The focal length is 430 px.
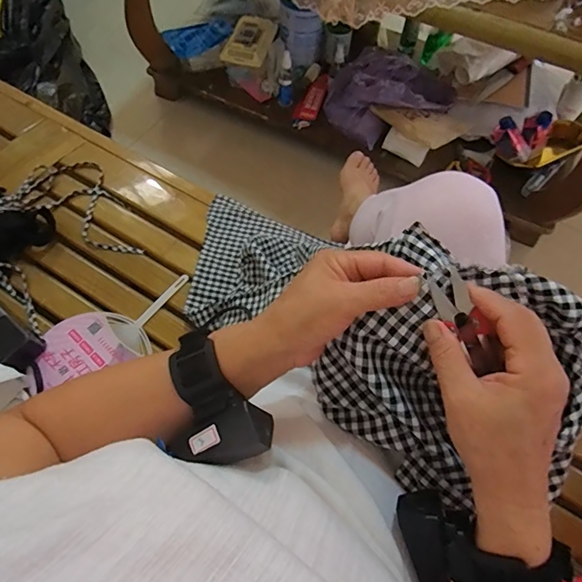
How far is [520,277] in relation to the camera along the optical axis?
29.8 centimetres

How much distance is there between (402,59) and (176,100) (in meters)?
0.62

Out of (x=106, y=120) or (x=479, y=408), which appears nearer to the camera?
(x=479, y=408)

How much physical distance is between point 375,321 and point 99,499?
19.6 centimetres

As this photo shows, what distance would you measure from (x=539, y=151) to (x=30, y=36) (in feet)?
4.26

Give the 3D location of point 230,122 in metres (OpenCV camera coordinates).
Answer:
(-0.162, -0.451, 1.159)

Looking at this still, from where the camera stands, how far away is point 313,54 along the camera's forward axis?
1.18 meters

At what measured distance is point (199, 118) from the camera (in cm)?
119.2

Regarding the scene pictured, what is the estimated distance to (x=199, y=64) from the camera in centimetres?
119.6

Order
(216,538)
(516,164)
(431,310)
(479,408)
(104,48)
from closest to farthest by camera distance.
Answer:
(216,538), (479,408), (431,310), (516,164), (104,48)

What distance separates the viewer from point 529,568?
0.24 m

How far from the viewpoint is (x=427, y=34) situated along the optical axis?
122.8 centimetres

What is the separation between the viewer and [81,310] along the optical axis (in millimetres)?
664

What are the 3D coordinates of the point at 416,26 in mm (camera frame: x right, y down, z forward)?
(354, -745, 1223)

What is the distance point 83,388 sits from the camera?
330mm

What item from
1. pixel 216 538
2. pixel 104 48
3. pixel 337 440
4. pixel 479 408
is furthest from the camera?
pixel 104 48

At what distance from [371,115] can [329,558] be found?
3.291 ft

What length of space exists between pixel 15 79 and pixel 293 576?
4.440 feet

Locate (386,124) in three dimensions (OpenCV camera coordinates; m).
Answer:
(0.229, -0.399, 1.042)

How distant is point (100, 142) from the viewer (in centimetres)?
81.4

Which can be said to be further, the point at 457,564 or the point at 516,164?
the point at 516,164

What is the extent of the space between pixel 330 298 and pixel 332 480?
0.14m
